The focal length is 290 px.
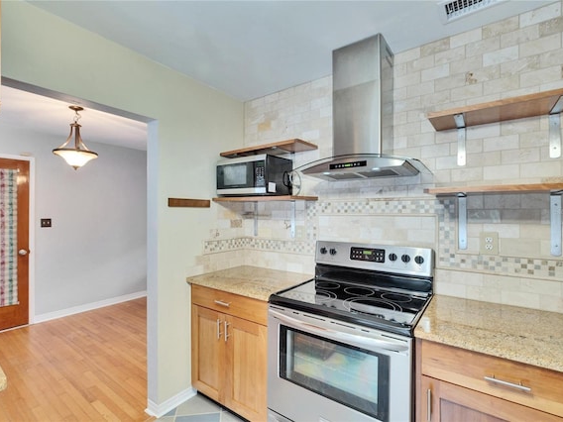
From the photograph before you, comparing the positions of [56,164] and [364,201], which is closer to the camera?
[364,201]

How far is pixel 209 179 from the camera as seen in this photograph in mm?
2423

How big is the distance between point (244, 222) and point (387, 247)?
4.39 feet

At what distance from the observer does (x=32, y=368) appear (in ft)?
8.44

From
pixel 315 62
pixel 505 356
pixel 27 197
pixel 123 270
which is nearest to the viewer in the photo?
pixel 505 356

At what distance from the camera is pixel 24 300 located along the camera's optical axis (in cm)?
354

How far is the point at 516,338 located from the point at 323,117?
1.78 metres

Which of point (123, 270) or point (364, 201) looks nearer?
point (364, 201)

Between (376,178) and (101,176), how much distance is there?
4.06 metres

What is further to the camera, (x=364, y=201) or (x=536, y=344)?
(x=364, y=201)

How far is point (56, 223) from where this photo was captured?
3.81 m

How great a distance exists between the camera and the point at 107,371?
251 centimetres

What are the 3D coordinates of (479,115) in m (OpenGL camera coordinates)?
(1.03, 0.50, -1.54)

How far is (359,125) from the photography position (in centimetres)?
181

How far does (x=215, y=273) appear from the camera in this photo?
7.67ft

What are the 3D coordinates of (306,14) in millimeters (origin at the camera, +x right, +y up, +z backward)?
(137, 1077, -1587)

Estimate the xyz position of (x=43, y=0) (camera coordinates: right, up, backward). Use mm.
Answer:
(-1192, 1053, -1407)

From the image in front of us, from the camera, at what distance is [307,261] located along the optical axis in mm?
2342

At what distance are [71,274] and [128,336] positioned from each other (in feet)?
4.83

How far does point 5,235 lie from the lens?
3.39 meters

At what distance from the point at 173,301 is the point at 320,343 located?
1155mm

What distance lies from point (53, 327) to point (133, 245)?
60.0 inches

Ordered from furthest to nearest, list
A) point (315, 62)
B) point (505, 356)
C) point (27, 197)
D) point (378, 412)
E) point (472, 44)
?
point (27, 197), point (315, 62), point (472, 44), point (378, 412), point (505, 356)
